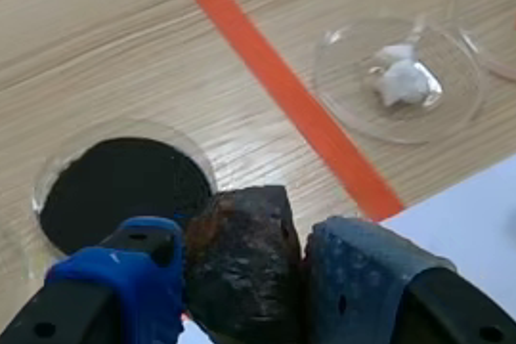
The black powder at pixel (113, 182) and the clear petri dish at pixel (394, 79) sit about 0.16 m from each other.
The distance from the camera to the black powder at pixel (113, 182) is 0.37 m.
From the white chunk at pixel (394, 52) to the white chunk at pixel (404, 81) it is 0.02 m.
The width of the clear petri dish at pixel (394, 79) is 0.09 m.
